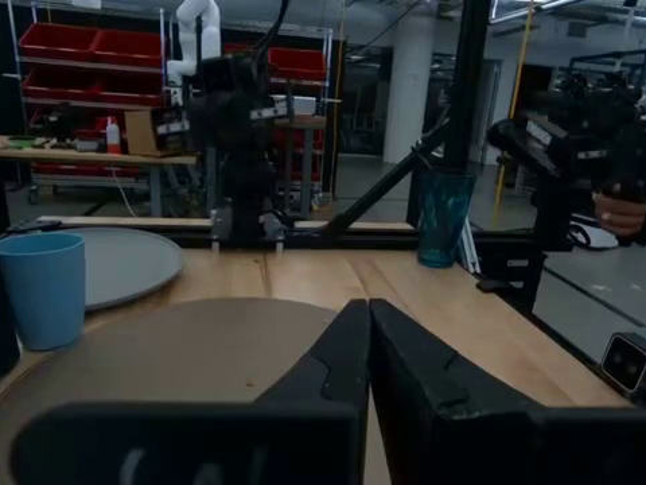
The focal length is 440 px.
Operator: Okay, point (96,136) versus point (287,295): which one's closer to the camera?
Robot: point (287,295)
Operator: Point (312,260) and point (194,204): which one is nearer to the camera?
Robot: point (312,260)
Operator: how far away is point (460,148) from the camera in this shot
No need to be exact.
Robot: about 76 centimetres
Operator: Is distance camera to point (319,310) smaller than 100 centimetres? Write 1 for yes and 0 for no.
Robot: 1
